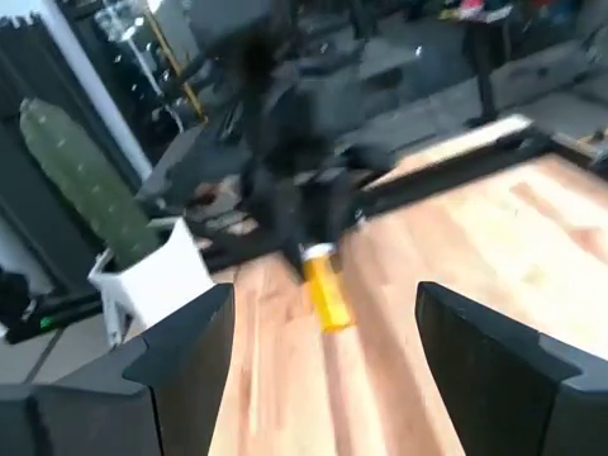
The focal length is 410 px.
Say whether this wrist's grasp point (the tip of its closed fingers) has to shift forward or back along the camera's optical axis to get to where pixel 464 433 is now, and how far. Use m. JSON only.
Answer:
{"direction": "back", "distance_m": 0.026}

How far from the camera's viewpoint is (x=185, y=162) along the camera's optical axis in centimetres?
105.5

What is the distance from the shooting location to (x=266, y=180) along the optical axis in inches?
12.48

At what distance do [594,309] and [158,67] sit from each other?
3641mm

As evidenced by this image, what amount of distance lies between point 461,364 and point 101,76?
3.909 m

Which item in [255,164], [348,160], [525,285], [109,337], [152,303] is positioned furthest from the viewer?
[109,337]

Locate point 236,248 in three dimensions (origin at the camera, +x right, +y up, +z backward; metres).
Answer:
(-0.114, -0.035, -0.687)

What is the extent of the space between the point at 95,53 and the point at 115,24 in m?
0.292

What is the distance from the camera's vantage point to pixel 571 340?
1.225 feet

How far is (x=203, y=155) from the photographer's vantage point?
1.076 metres

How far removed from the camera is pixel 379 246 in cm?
60.0

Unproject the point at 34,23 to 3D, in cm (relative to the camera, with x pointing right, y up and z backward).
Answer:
(-190.6, 144.7, -281.3)

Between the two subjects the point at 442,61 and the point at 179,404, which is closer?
the point at 179,404

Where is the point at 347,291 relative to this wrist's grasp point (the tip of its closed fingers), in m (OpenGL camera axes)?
(0.049, -0.065, -0.429)

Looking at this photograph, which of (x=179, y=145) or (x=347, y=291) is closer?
(x=347, y=291)

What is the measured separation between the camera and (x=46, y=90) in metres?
2.810

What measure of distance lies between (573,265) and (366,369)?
0.811 feet

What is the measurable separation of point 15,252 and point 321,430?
9.962 feet

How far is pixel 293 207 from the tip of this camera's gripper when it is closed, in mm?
217

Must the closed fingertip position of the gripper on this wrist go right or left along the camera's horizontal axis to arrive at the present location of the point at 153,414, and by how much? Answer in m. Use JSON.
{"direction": "left", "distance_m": 0.029}

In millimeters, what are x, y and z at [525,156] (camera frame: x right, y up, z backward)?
(346, 112, -648)

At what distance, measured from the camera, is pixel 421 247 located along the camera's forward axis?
0.562 metres

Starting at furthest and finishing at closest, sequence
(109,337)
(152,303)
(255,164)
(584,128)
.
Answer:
1. (584,128)
2. (109,337)
3. (152,303)
4. (255,164)

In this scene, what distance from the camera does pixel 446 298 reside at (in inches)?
3.67

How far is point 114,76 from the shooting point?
3370mm

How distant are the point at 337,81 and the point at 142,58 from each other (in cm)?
356.3
